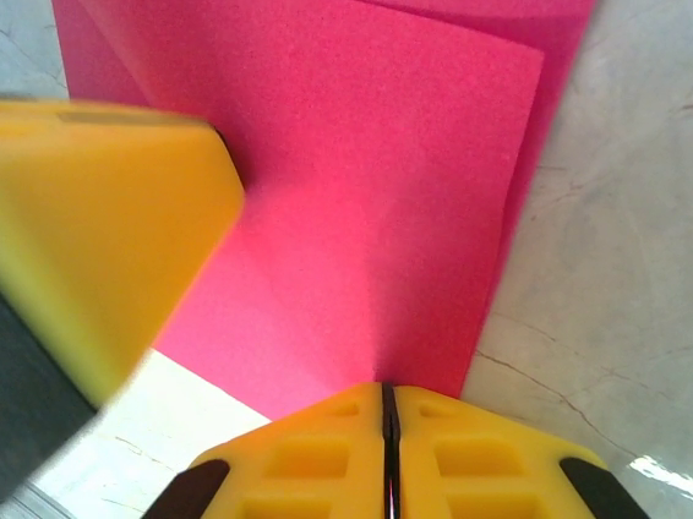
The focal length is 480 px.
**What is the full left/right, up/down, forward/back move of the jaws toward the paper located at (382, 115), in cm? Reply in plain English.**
About 0.2 cm to the left, 5.7 cm up and 0.2 cm back.

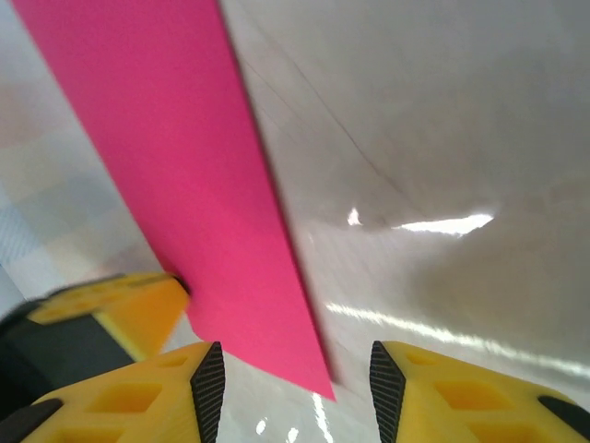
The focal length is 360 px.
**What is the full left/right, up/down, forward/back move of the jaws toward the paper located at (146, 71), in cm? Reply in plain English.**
About 4.9 cm to the left, 6.5 cm up and 5.8 cm forward.

